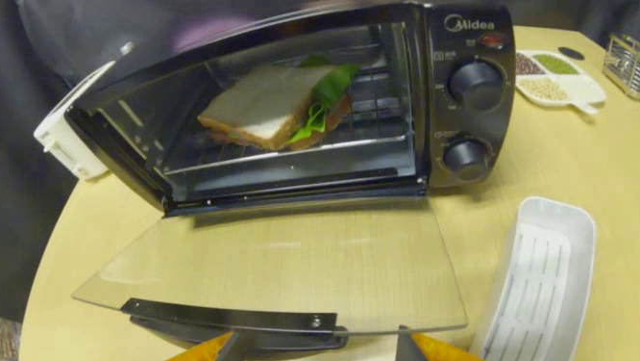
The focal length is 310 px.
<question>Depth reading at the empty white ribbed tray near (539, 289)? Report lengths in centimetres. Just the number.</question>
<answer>19.5</answer>
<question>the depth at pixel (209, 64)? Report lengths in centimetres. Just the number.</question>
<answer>40.6</answer>
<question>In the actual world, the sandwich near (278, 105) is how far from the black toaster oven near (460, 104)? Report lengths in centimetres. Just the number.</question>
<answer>14.5</answer>
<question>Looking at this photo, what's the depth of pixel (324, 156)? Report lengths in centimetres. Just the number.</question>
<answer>29.0</answer>
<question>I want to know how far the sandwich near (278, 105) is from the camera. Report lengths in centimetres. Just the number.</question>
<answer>25.6</answer>
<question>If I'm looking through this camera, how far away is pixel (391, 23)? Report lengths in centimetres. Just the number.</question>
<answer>15.9</answer>
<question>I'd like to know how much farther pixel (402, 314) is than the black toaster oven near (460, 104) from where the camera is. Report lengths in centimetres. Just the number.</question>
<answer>4.3</answer>
